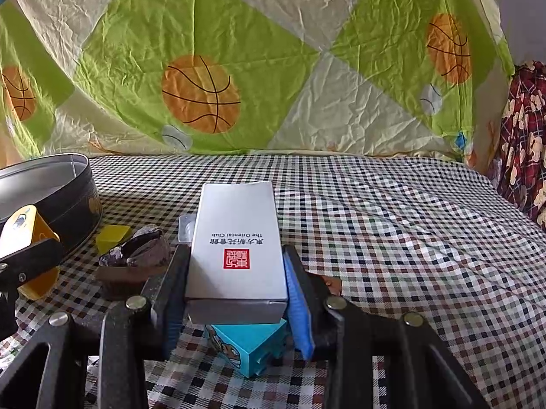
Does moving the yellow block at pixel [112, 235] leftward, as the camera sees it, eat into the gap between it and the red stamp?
No.
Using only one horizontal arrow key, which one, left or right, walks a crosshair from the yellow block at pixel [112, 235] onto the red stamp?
Right.
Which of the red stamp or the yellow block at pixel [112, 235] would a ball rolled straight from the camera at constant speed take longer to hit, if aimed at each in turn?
The yellow block.
